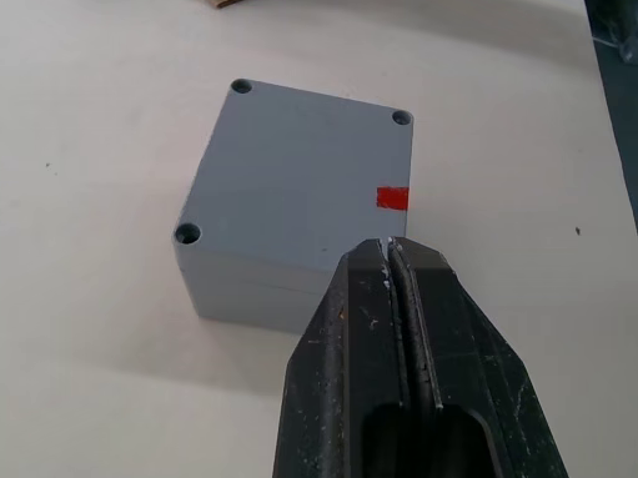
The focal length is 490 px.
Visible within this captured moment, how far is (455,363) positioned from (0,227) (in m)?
0.207

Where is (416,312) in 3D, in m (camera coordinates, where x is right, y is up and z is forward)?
(0.014, -0.010, 0.069)

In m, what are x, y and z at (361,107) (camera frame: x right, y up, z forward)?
(0.016, 0.049, 0.182)

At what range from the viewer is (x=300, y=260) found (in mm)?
147

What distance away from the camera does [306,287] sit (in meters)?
0.157

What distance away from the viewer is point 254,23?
0.936 ft

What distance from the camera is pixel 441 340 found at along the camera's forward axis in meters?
0.065

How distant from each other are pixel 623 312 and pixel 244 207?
0.186 metres

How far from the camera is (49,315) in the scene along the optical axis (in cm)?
19.1

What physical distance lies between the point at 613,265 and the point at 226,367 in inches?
7.46

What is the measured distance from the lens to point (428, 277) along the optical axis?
2.94 inches

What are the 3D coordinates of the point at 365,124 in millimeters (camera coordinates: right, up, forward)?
(17, 42, 178)

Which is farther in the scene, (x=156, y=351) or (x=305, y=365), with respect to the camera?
(x=156, y=351)

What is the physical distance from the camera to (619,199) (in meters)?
0.260

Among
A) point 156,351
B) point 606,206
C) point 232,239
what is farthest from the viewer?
point 606,206

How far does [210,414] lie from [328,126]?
0.112 metres

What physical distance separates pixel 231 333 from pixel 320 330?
0.416ft

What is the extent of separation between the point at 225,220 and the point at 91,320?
0.264 ft

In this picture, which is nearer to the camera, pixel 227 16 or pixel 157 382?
pixel 157 382

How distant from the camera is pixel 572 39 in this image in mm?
322

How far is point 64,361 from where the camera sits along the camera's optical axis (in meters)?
0.183

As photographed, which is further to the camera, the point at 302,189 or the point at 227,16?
the point at 227,16

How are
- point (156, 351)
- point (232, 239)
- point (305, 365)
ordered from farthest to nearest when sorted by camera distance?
point (156, 351) → point (232, 239) → point (305, 365)
